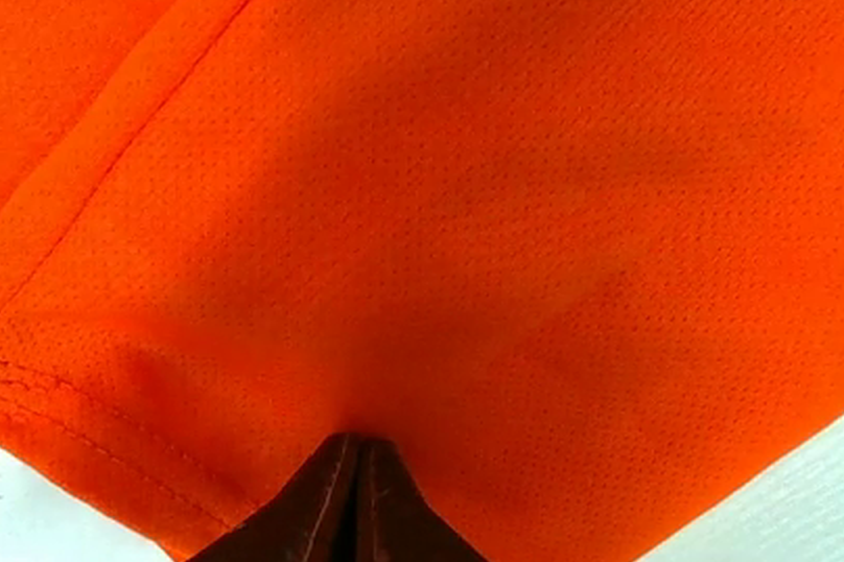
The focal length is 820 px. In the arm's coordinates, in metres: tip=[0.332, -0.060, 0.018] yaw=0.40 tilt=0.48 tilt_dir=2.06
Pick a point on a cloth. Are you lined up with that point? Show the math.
Cloth: pixel (525, 161)
Where the gripper would land: (370, 438)
Offset right in the picture ≈ 0.024 m
Offset up in the picture ≈ 0.052 m
Picture right, in the arm's axes = (cos(yaw), sin(yaw)) = (cos(0.40), sin(0.40)) = (0.921, 0.389)
Picture up, in the arm's axes = (-sin(yaw), cos(yaw)) = (-0.389, 0.921)
Move = offset right × picture right + offset up × picture up = 0.024 × (0.921, 0.389) + 0.052 × (-0.389, 0.921) = (0.002, 0.057) m
Goal = tip + move = (0.332, -0.060) + (0.002, 0.057) = (0.334, -0.003) m
Length of the move = √(0.002² + 0.057²) = 0.057 m
Lined up (within 0.02 m)? 0.057 ≥ 0.02, so no
